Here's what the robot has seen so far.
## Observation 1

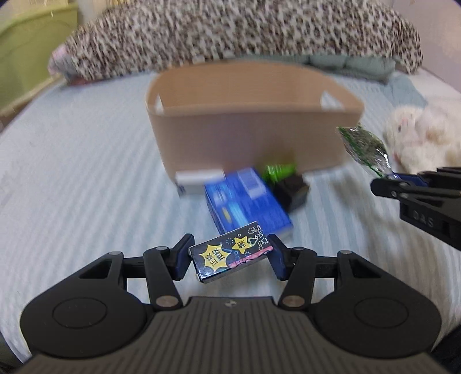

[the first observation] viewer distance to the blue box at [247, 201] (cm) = 23.8
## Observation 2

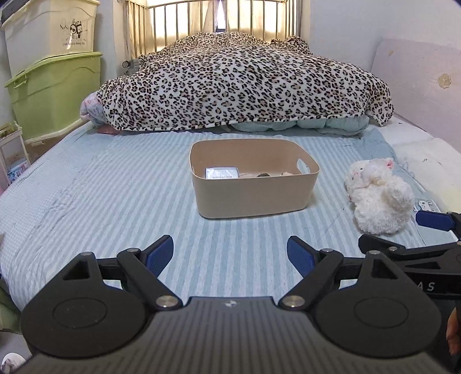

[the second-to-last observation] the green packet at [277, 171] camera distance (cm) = 27.4
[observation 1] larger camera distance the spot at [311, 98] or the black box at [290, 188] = spot at [311, 98]
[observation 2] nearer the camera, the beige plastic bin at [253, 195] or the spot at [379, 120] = beige plastic bin at [253, 195]
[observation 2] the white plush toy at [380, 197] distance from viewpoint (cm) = 42.9
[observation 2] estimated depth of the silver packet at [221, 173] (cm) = 44.1
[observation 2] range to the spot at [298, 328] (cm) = 4.8
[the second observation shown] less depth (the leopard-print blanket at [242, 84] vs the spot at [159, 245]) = spot at [159, 245]
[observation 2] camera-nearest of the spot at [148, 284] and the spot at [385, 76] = spot at [148, 284]
